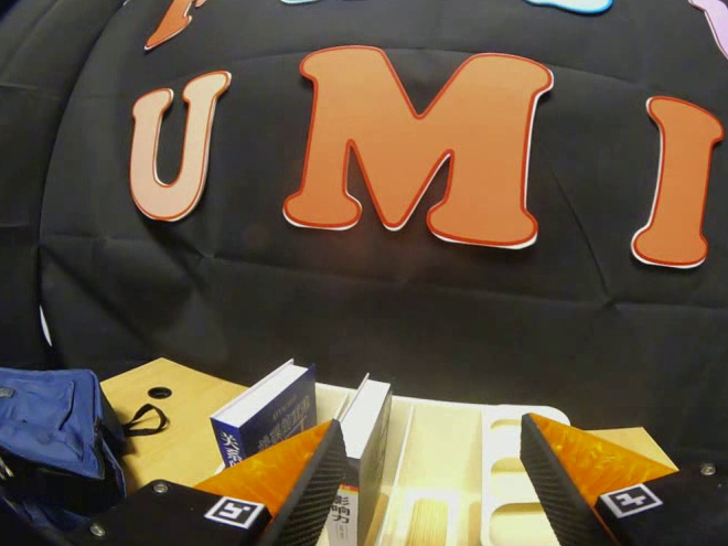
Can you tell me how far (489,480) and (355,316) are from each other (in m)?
0.319

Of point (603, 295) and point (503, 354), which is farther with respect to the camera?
point (503, 354)

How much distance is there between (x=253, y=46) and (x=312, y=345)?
22.30 inches

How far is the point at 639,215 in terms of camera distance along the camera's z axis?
13.27 inches

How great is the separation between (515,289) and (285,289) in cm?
33.4

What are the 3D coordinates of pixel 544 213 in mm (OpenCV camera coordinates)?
(215, -82, 377)

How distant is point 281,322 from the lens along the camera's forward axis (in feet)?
1.827

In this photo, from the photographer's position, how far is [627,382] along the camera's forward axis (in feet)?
1.323

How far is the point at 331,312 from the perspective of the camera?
0.517m

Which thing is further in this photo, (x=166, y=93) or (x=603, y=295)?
(x=166, y=93)

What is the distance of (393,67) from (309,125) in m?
0.143

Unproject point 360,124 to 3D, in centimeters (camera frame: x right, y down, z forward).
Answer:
(-1.1, -21.5, 41.3)

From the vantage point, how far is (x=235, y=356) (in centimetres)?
63.2

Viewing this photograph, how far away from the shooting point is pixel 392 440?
366 mm

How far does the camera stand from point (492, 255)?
41.3 centimetres

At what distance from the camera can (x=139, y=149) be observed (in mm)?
539

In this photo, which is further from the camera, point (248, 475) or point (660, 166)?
point (660, 166)

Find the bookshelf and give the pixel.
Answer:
[472,494]
